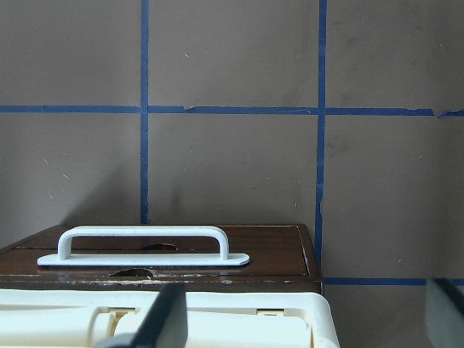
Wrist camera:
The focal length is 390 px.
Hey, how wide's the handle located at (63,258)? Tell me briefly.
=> The breadth of the handle located at (63,258) is about 1.5 in.
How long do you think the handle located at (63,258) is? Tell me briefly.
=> Taking its longest dimension, the handle located at (63,258) measures about 6.5 in.
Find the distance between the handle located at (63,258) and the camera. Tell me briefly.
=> The estimated depth of the handle located at (63,258) from the camera is 15.1 in.
